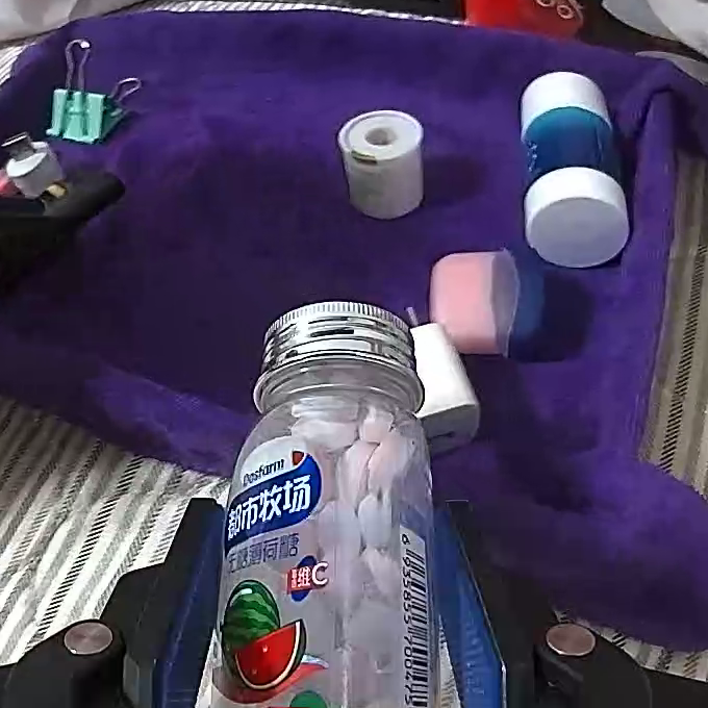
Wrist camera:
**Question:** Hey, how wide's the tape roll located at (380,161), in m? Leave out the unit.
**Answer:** 0.029

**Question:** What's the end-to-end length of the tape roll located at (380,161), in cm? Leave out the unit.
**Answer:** 4.1

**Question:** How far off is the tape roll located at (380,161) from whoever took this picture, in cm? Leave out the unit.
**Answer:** 21.6

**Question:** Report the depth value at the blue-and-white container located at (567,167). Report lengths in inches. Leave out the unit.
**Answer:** 7.7

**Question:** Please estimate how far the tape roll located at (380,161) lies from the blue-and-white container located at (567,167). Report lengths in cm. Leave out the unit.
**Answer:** 6.5

